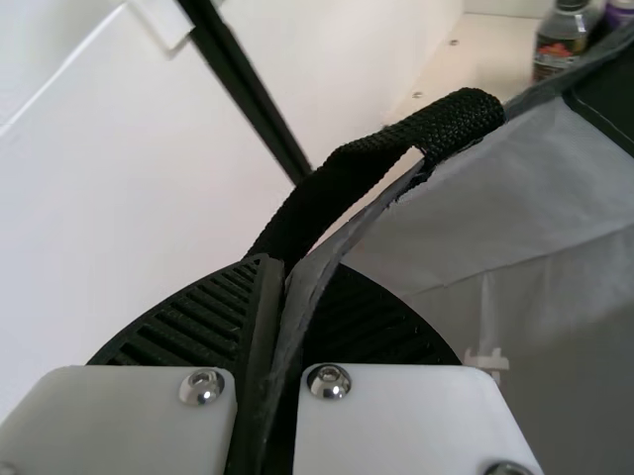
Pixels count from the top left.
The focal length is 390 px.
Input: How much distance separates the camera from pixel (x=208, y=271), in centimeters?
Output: I'd say 49.2 centimeters.
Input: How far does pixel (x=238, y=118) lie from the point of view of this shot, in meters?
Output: Looks like 0.436 meters.
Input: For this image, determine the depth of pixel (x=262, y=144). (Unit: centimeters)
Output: Approximately 48.0 centimeters.
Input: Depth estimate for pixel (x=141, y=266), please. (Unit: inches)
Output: Approximately 16.2 inches.
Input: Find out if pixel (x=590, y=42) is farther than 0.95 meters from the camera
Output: No.
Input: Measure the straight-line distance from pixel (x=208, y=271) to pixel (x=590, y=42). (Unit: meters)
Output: About 0.579 meters.
